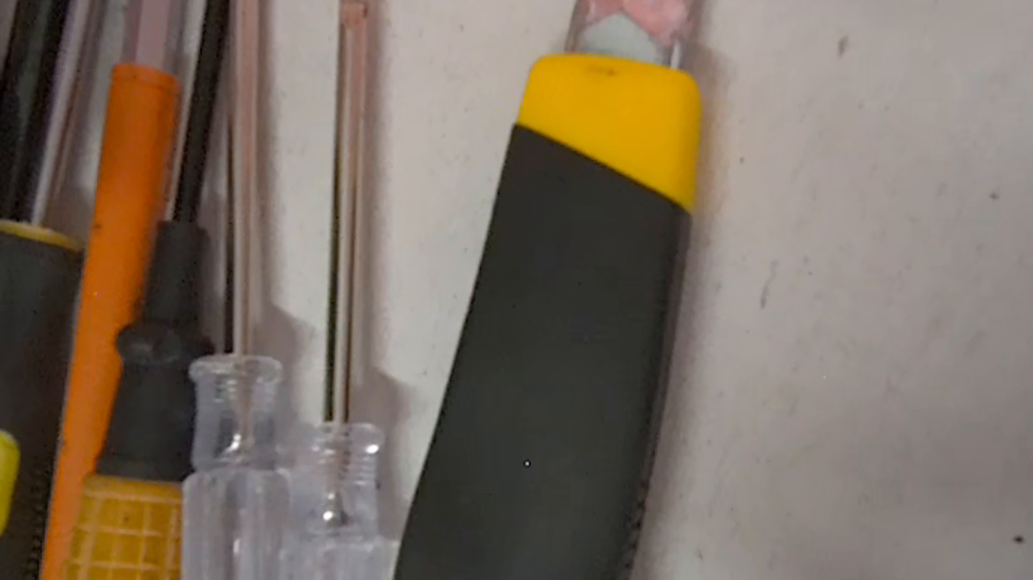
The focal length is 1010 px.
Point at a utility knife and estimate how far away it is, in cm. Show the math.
Position in the image: (538, 471)
Edges: (418, 478), (647, 508)
Span in the image = sqrt((647 - 418)^2 + (508 - 478)^2) = 231 px
Physical span: about 3.5 cm
Depth = focal length * physical span / span in the image = 1010 * 3.5 / 231 = 15.3 cm
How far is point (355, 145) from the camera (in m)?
0.173
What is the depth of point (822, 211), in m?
0.157
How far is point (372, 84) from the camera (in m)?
0.178
